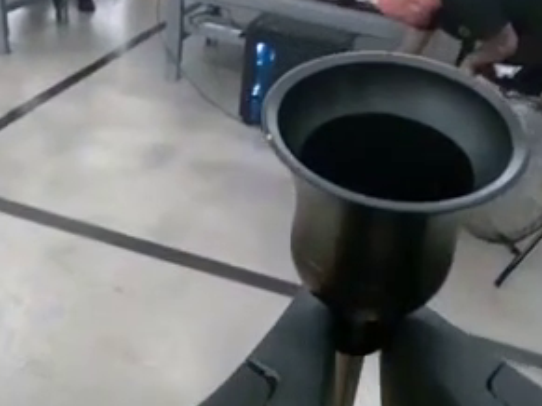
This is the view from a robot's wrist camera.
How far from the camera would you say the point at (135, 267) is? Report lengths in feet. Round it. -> About 7 ft
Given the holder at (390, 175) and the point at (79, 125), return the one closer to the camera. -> The holder at (390, 175)
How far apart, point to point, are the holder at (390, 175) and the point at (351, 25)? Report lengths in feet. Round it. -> About 9 ft
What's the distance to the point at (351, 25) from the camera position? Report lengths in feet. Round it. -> About 9 ft
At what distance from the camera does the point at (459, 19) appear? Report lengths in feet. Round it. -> About 7 ft
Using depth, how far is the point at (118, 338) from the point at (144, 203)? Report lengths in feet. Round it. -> About 2 ft
